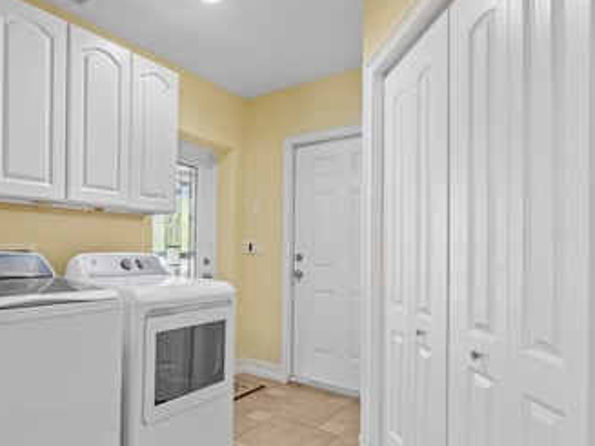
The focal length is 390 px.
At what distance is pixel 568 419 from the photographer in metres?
0.98

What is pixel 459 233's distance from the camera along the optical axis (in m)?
1.46

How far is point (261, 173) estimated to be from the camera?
3.53 m

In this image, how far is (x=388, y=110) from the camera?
2.13 metres

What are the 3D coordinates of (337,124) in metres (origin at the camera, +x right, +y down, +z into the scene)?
(0.25, -0.76, 3.24)

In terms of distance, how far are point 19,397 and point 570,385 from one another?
1.52 meters

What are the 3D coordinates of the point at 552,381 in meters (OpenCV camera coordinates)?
(0.57, 0.38, 1.03)

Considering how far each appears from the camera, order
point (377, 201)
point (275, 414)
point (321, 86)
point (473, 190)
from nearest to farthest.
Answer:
point (473, 190) → point (377, 201) → point (275, 414) → point (321, 86)

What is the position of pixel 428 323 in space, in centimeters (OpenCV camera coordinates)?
(48, 40, 167)

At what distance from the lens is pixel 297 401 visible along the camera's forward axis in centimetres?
293

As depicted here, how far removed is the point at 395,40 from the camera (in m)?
1.90

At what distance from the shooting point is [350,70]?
10.5 feet

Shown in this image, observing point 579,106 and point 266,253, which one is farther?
point 266,253

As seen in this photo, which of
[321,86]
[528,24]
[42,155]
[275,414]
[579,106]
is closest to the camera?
[579,106]

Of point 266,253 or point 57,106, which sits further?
point 266,253

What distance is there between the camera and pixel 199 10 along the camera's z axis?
2.24m

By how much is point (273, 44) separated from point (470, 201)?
6.17 ft

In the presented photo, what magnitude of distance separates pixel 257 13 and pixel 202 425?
2285 mm

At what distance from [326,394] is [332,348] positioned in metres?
0.35

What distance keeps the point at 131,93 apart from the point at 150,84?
0.54 ft

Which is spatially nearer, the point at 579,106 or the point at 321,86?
the point at 579,106

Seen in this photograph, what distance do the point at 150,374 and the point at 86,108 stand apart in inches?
52.7

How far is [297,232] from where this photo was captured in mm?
3426
